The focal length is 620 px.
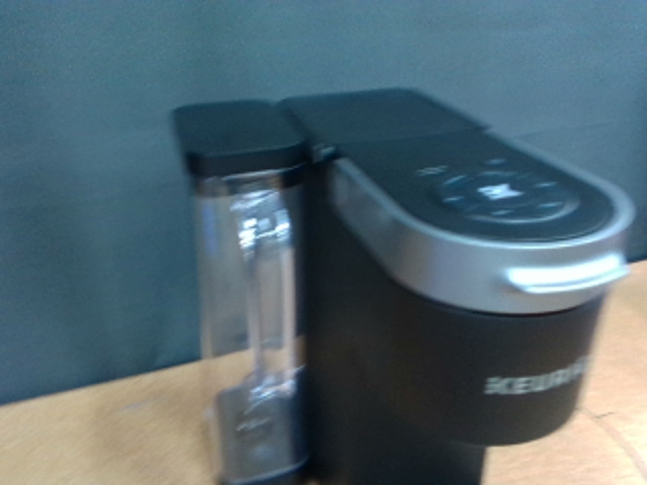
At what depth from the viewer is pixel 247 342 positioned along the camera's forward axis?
0.426 metres

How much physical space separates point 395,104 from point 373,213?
181 mm

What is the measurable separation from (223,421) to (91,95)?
313 millimetres

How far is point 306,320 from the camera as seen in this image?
0.467 metres

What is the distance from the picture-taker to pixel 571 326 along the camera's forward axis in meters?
0.285

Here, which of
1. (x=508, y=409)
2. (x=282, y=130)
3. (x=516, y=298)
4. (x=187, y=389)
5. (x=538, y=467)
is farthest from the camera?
(x=187, y=389)

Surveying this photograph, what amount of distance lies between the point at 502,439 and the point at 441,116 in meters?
0.229

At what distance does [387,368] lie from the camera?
0.330m

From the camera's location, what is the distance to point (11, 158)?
55.8 cm

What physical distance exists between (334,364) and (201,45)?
33.7cm

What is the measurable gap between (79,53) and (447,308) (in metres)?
0.428

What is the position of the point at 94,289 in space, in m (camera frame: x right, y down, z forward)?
(-0.242, 0.049, 0.629)

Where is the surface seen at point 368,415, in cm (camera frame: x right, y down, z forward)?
(2.4, 11.5, 41.3)

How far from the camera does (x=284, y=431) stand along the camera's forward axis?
500 millimetres

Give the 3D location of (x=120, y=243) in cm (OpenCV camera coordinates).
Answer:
(-21.3, 0.2, 62.2)

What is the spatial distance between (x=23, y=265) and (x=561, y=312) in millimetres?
510

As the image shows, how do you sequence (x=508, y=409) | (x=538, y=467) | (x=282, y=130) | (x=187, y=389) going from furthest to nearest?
(x=187, y=389) → (x=538, y=467) → (x=282, y=130) → (x=508, y=409)

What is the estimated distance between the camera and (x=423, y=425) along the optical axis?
318 mm

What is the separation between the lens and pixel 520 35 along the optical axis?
2.378 feet

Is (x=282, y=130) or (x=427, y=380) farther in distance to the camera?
(x=282, y=130)

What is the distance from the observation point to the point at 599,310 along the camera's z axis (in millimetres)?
296

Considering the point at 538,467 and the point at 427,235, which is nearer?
the point at 427,235

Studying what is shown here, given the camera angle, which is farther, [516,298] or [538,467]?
[538,467]
